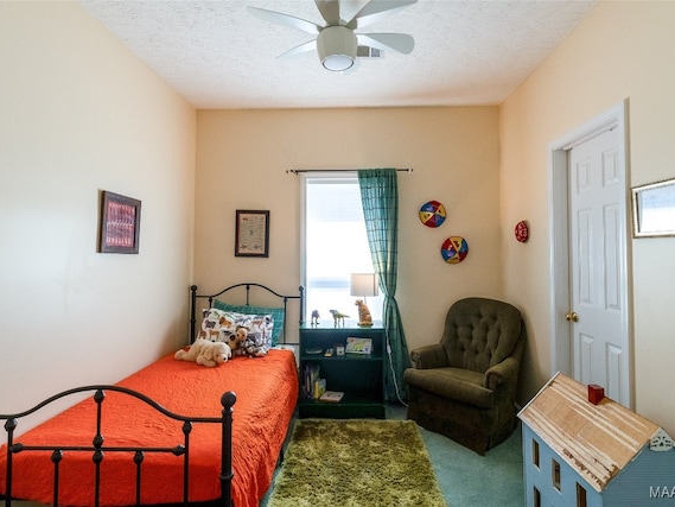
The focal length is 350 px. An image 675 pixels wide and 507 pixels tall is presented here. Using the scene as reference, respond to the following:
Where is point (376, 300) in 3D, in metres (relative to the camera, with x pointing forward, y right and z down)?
(3.53, 0.40, 0.48)

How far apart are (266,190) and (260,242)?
531 mm

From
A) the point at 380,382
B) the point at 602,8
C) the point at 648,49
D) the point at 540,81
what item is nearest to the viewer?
the point at 648,49

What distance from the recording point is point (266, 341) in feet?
10.1

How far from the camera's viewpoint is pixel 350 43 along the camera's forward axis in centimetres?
189

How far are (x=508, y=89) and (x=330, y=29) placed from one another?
2.03 m

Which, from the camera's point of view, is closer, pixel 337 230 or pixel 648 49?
pixel 648 49

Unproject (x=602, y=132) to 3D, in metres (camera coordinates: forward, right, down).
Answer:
(2.14, 1.63, -0.75)

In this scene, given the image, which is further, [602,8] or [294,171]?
[294,171]

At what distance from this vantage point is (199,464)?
145cm

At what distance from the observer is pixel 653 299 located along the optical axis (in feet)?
5.44

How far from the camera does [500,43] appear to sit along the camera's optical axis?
2.47m

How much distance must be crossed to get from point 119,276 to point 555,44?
351 centimetres

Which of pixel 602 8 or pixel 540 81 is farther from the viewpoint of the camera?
pixel 540 81

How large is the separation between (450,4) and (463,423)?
2771mm

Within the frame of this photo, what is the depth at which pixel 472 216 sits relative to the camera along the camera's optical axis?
347 centimetres

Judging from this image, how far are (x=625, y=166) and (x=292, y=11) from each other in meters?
2.11

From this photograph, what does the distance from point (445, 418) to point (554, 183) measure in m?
1.93

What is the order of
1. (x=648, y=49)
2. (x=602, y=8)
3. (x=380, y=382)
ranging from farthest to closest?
1. (x=380, y=382)
2. (x=602, y=8)
3. (x=648, y=49)

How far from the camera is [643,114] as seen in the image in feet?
5.61

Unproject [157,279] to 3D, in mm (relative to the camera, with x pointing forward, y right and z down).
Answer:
(3017, -1516, 220)

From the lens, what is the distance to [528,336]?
2932 mm

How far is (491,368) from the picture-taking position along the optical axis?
101 inches
